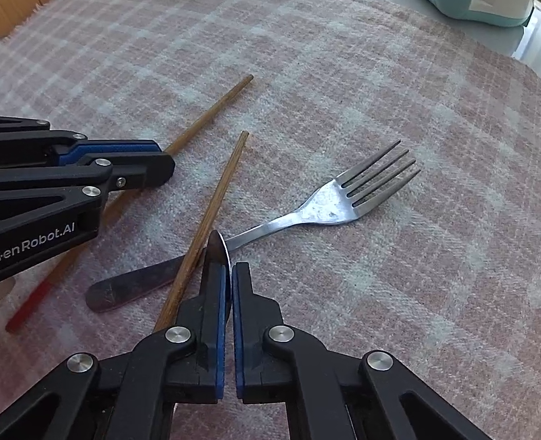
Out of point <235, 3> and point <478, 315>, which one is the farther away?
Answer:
Point <235, 3>
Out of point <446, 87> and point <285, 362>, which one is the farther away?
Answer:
Point <446, 87>
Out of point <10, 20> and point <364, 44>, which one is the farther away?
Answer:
Point <10, 20>
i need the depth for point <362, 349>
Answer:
127 mm
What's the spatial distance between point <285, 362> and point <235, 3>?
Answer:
269 mm
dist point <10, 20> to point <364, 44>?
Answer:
487 mm
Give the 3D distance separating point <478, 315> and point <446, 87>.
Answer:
142 mm
